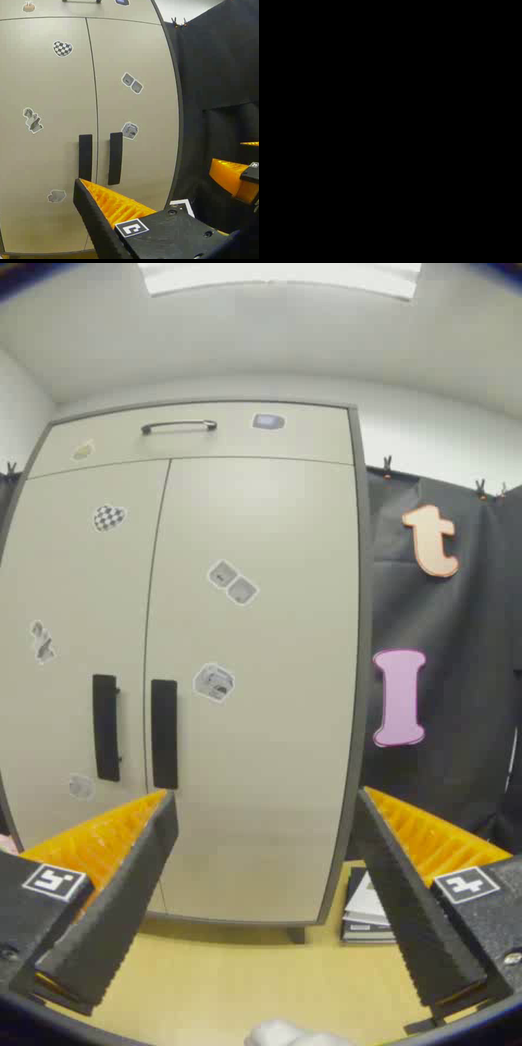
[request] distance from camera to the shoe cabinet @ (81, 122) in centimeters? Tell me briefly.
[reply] Roughly 43.6 centimetres from the viewpoint.
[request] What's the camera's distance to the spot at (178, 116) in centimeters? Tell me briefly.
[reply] The depth is 58.8 centimetres.
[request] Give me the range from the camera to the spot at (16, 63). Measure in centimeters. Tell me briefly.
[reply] Maybe 34.6 centimetres.
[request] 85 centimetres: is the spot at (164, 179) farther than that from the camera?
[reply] No
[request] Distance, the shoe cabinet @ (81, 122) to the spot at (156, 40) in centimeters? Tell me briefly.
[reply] ~37.8 centimetres
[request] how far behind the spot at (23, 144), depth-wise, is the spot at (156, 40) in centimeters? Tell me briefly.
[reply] The gap is 16.4 centimetres.
